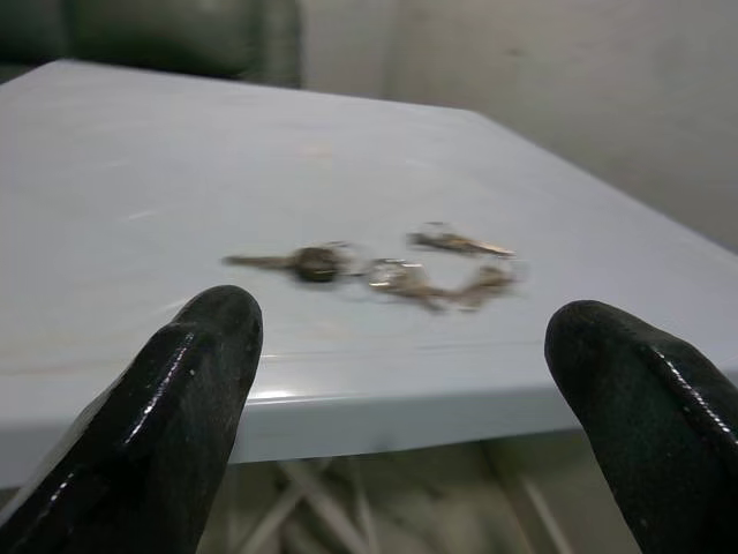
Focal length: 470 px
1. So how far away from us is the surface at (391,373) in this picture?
Around 23.4 cm.
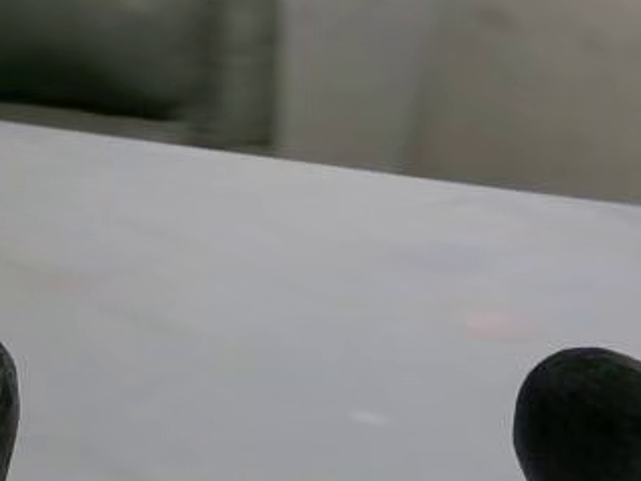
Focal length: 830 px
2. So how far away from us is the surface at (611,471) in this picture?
Around 8.6 cm.
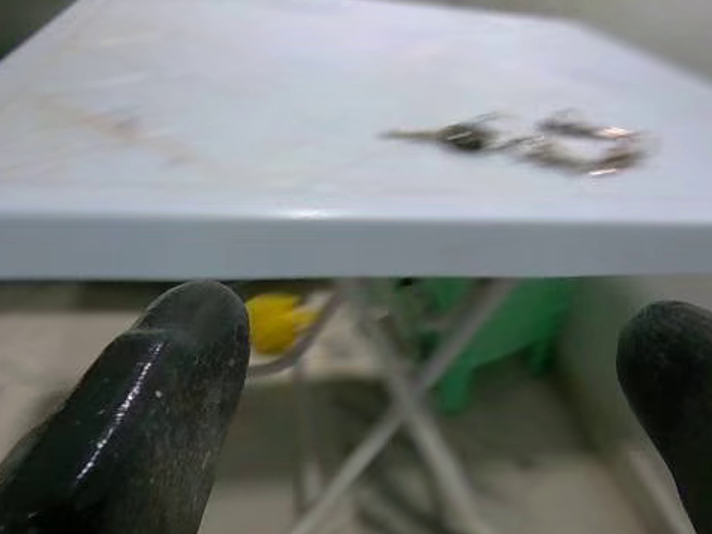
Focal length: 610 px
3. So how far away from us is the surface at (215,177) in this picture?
Around 36.0 cm.
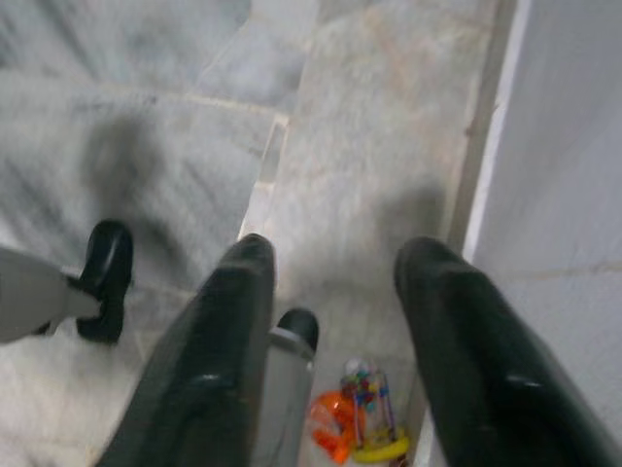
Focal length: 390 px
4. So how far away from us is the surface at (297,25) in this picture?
Around 66.2 cm.
